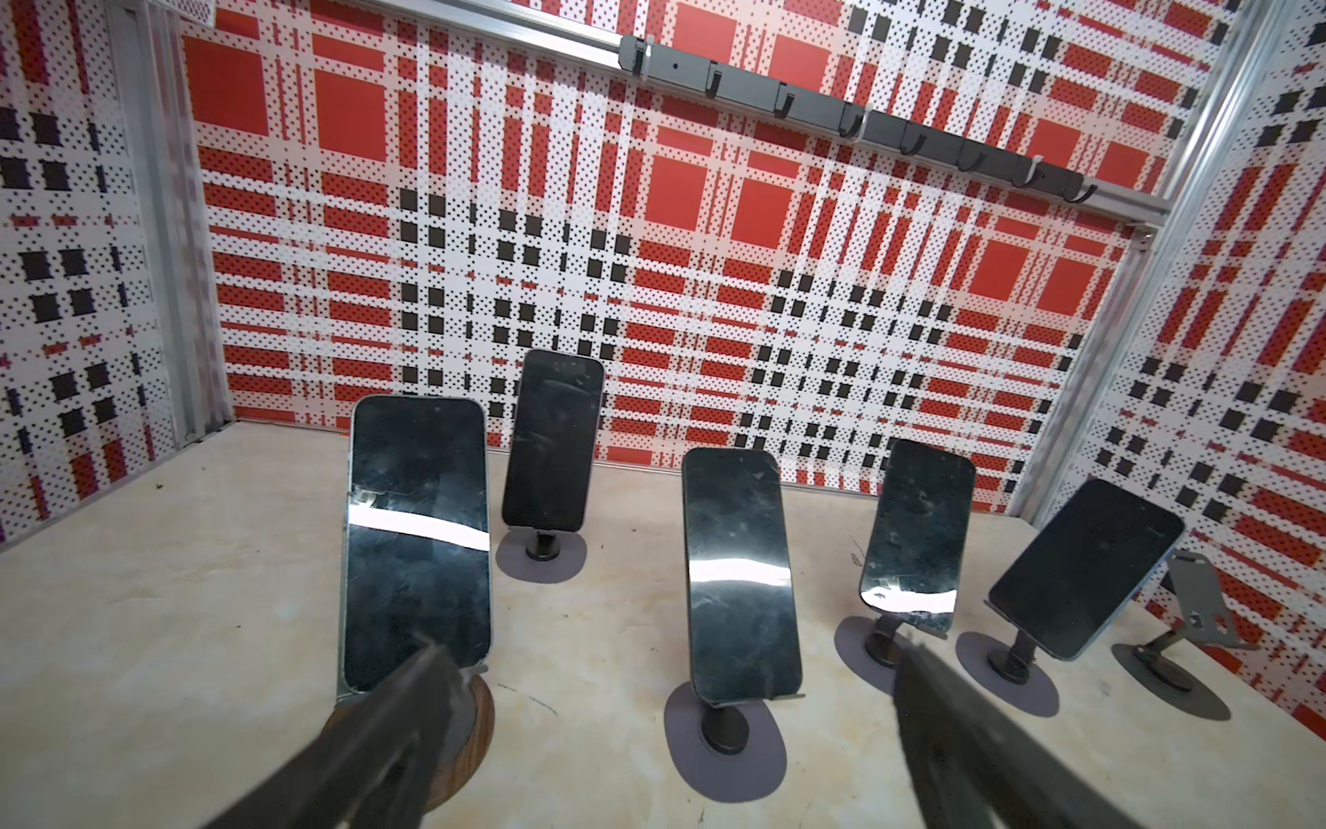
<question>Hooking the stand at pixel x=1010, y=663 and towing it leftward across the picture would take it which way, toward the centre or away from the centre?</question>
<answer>Toward the centre</answer>
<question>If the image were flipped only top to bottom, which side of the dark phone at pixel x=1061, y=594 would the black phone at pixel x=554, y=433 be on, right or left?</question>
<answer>Left</answer>
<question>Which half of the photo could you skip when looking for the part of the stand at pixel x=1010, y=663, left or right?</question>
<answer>Left</answer>
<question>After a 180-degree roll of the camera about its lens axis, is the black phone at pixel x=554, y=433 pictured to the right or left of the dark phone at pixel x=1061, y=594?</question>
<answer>Right</answer>
